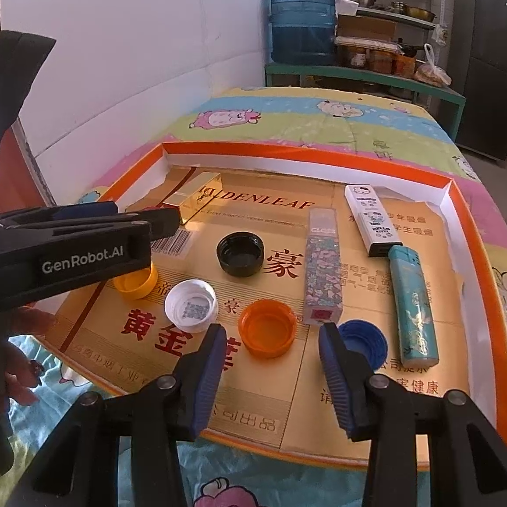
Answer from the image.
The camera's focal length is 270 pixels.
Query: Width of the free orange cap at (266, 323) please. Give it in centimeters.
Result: 3.0 centimeters
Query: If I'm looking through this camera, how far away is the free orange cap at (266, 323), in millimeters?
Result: 145 millimeters
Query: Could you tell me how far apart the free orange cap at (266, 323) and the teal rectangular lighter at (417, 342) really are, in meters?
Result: 0.084 meters
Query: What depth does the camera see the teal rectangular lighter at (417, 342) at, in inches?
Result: 5.0 inches
